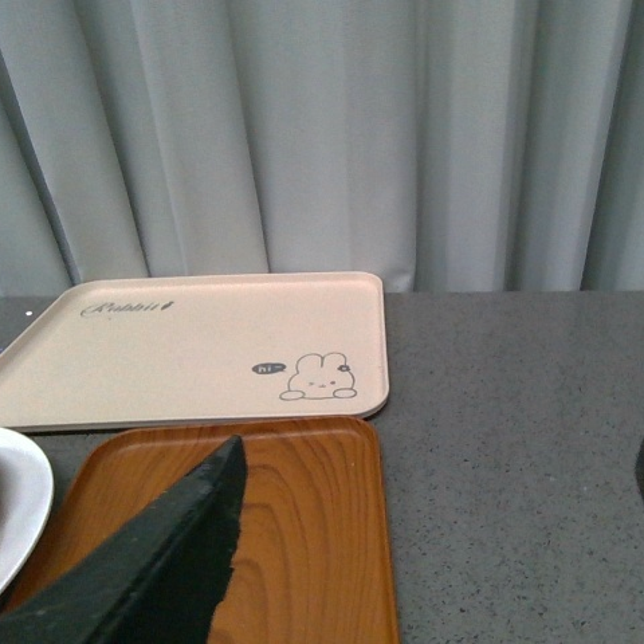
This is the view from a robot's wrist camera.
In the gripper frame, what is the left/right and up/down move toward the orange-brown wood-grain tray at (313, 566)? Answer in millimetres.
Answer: The alignment correction needed for the orange-brown wood-grain tray at (313, 566) in the gripper frame is 55 millimetres left and 223 millimetres down.
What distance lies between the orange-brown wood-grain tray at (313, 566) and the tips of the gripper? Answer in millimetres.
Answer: About 267 millimetres from the orange-brown wood-grain tray at (313, 566).
